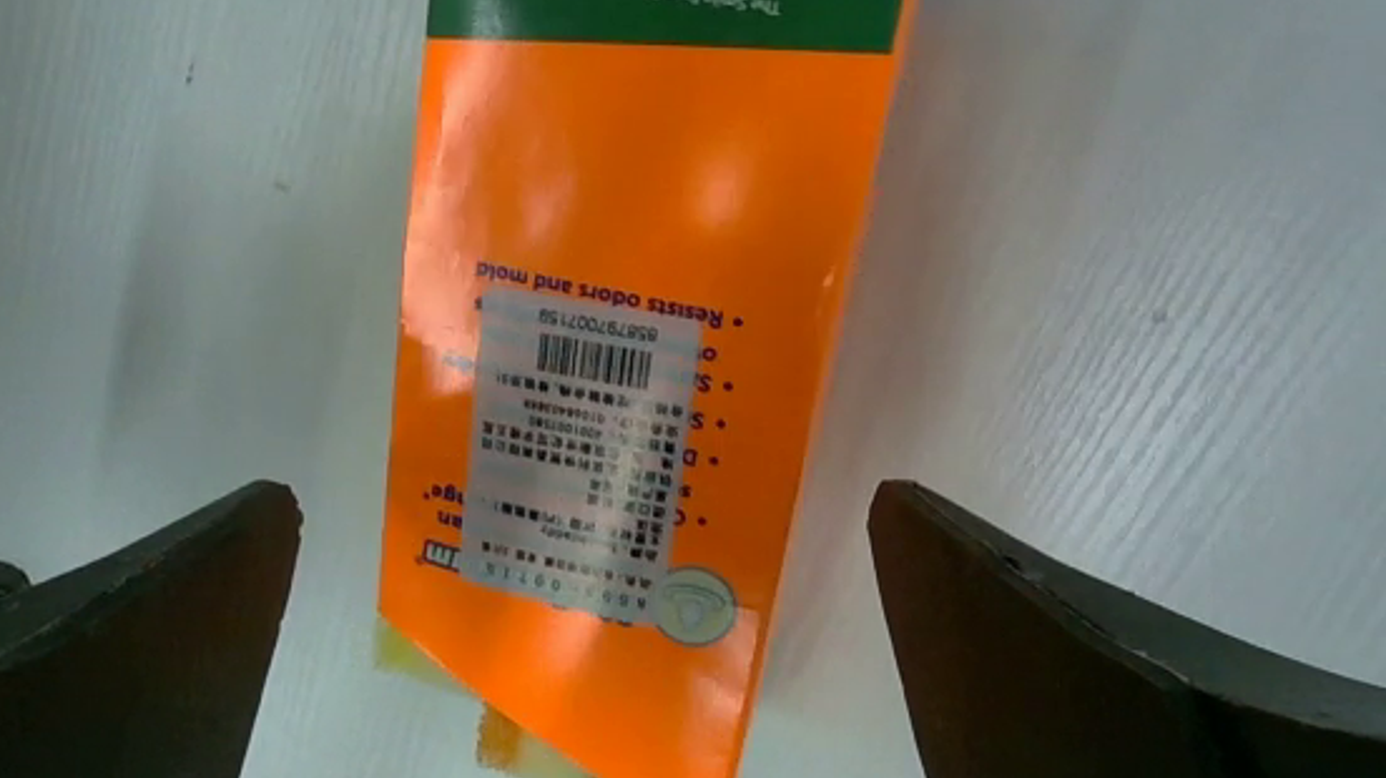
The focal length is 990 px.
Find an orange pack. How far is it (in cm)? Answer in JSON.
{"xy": [656, 111], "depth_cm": 13.6}
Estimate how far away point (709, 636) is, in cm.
15.4
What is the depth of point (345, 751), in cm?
27.7
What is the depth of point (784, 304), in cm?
13.9
